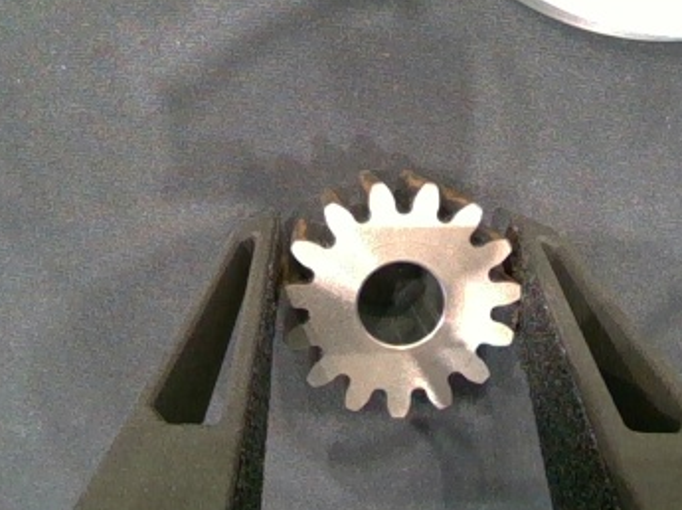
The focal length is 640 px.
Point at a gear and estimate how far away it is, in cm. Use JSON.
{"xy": [402, 295], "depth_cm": 12.8}
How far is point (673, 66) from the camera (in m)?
0.13
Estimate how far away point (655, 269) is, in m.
0.14
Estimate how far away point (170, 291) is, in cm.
13.1
